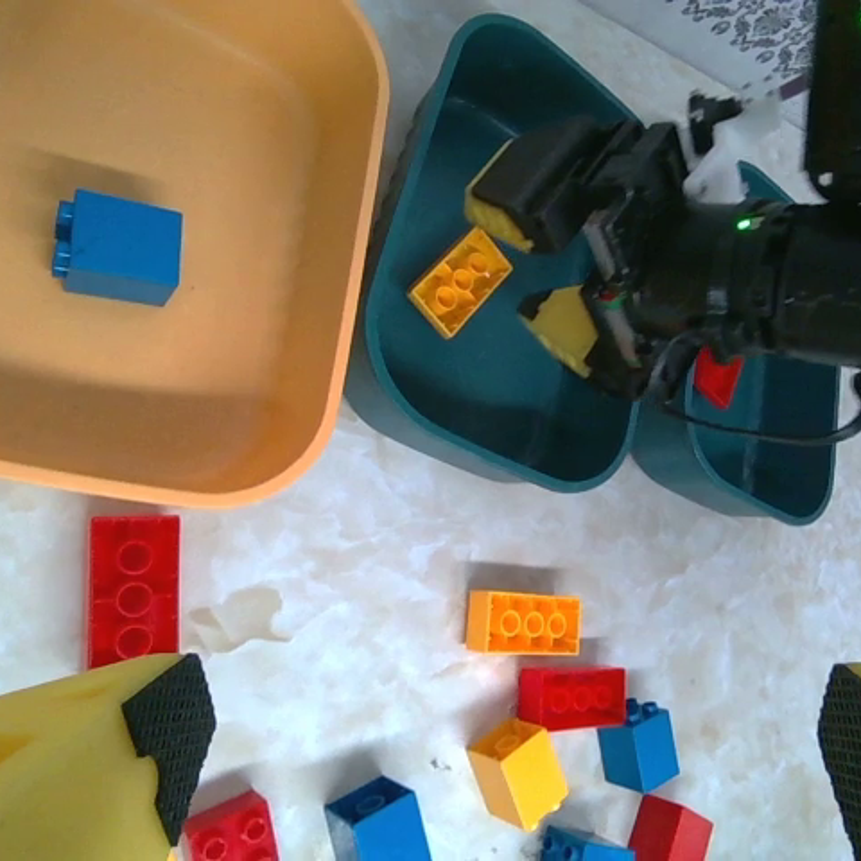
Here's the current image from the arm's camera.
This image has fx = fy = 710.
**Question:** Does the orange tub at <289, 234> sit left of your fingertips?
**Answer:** Yes.

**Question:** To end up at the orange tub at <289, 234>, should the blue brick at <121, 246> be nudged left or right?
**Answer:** right

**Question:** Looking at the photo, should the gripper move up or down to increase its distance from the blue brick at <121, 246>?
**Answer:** down

